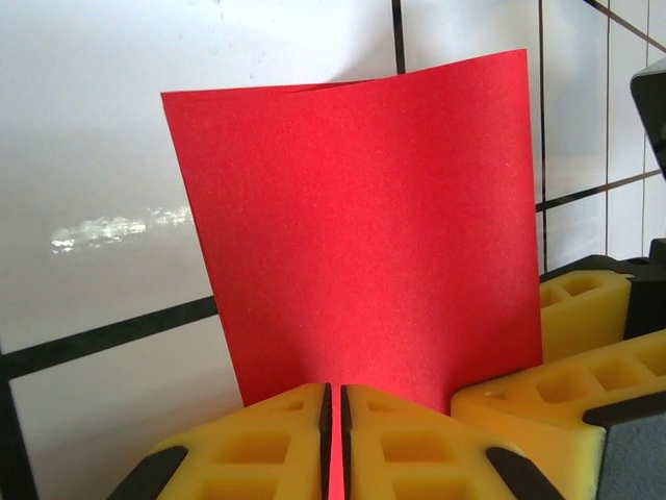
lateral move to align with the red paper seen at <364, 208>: Right: 0.6 cm
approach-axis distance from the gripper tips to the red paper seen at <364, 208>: 2.4 cm
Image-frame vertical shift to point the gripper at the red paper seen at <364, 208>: Up
